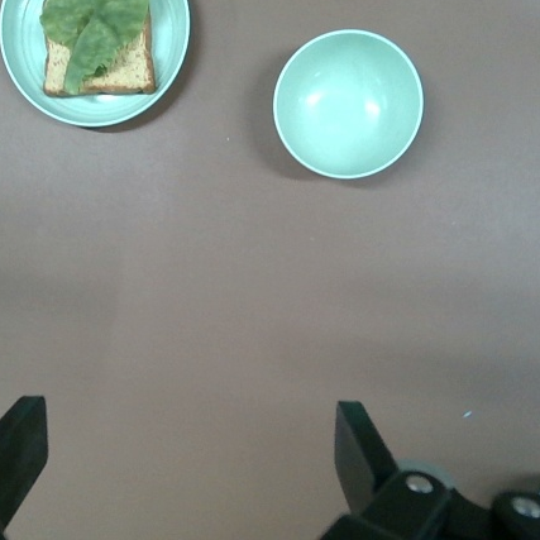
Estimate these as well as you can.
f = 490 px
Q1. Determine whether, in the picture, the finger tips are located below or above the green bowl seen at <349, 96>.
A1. below

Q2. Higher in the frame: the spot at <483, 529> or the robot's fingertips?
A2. the robot's fingertips

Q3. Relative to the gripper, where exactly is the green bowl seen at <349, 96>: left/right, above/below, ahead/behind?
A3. 13.7 cm right; 17.8 cm up; 34.3 cm forward

